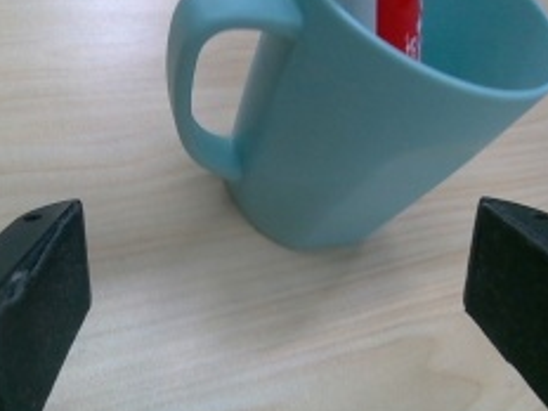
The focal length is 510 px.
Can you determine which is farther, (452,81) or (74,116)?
(74,116)

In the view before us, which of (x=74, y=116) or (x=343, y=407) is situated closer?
(x=343, y=407)

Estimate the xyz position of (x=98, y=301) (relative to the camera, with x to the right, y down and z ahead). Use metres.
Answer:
(-0.058, 0.032, 0.166)

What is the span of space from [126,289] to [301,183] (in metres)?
0.069

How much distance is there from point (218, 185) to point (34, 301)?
0.466ft

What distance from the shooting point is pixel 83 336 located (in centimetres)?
15.8

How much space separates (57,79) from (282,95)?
0.367ft

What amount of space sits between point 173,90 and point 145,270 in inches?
2.56

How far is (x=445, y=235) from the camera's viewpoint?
0.807ft

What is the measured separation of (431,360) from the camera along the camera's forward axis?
0.204 metres

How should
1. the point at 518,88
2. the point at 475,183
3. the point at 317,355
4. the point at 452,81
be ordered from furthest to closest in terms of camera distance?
the point at 475,183 > the point at 317,355 > the point at 518,88 > the point at 452,81

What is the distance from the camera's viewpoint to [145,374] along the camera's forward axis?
16.0cm

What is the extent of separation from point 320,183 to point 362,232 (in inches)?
1.80

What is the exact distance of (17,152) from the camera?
18.4 centimetres

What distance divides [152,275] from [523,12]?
153 mm

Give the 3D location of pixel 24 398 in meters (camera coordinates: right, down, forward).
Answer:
(-0.034, 0.027, 0.068)

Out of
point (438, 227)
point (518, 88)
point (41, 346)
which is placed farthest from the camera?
point (438, 227)

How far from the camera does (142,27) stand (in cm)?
24.8

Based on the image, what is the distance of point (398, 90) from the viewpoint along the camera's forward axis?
0.432 feet

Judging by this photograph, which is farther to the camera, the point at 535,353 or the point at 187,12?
the point at 187,12

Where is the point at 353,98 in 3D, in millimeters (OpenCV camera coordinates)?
(21, -29, 139)

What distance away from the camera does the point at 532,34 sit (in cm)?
17.0

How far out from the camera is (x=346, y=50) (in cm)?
13.1
